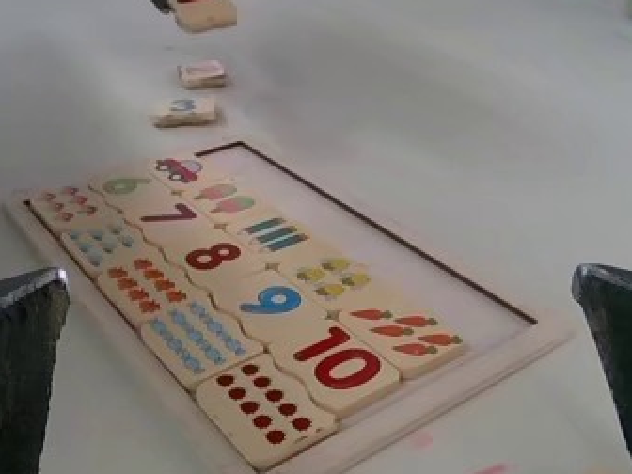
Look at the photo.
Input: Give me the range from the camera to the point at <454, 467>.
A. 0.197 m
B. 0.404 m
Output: A
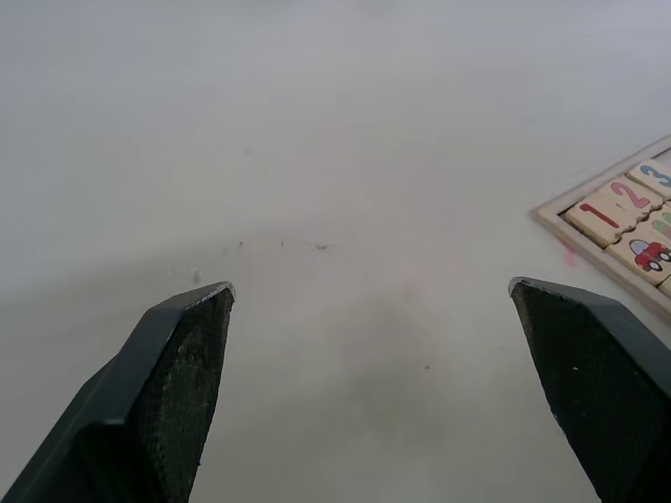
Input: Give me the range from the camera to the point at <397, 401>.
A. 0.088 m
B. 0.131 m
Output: B
